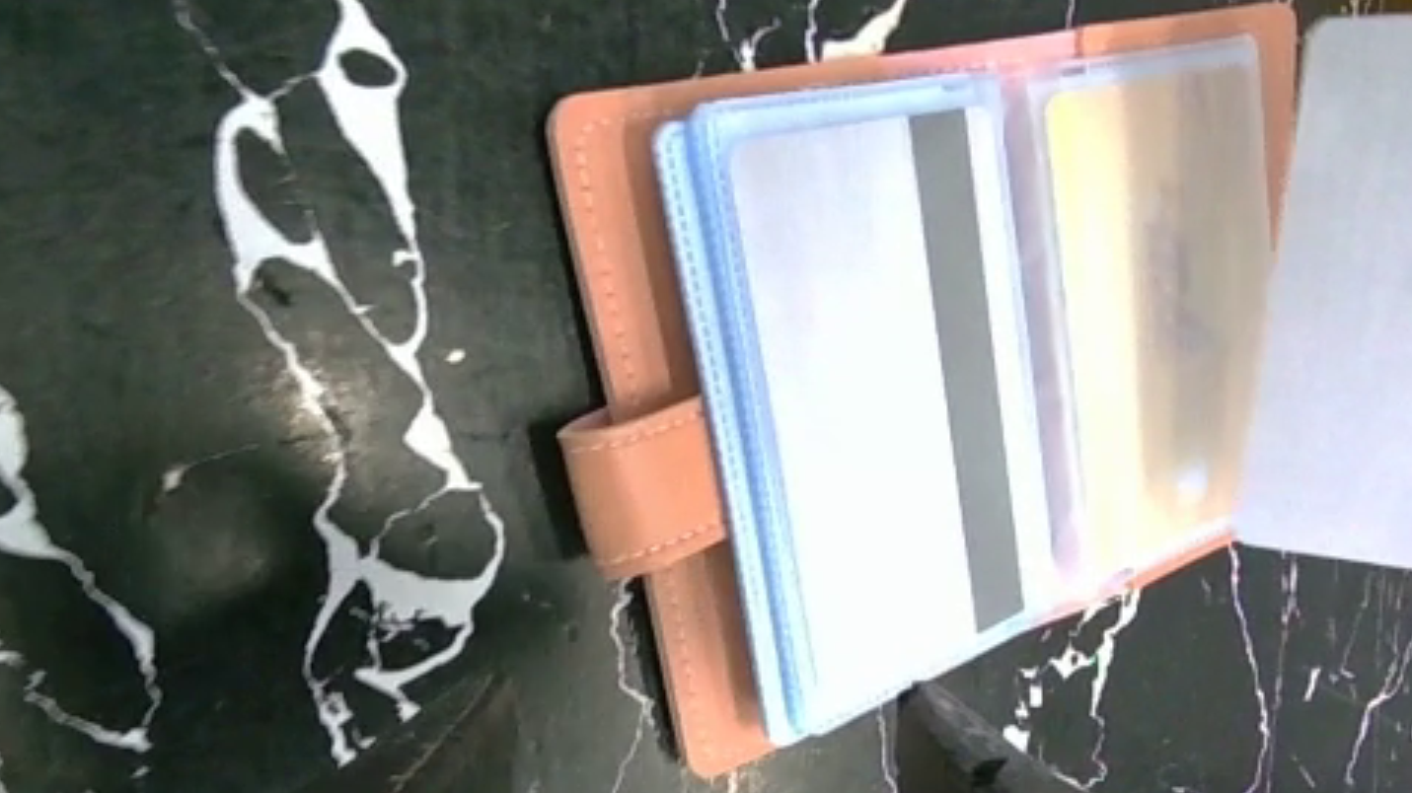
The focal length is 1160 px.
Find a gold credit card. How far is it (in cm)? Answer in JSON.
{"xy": [1155, 149], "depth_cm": 20.9}
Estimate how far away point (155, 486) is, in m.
0.141
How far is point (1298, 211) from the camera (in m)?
0.181
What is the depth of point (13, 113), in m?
0.128
